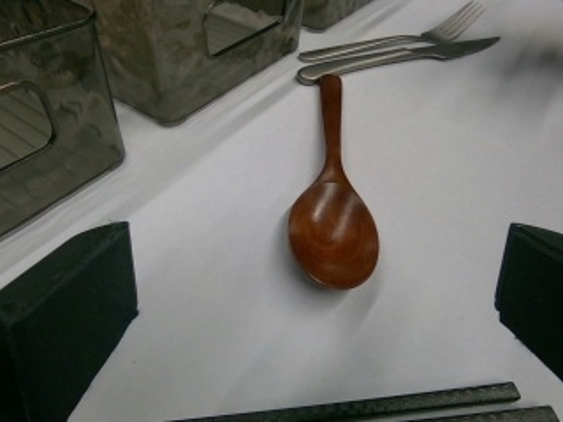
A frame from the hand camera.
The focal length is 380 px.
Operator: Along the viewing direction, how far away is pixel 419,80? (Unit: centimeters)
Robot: 30.0 centimeters.
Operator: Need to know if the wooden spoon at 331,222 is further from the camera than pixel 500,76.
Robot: No.
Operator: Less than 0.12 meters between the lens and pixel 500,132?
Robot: No.
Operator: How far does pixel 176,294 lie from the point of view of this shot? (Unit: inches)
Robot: 6.3 inches.
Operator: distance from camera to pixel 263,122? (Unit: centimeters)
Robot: 24.7 centimeters.
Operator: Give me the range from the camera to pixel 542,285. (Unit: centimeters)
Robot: 7.5 centimeters.
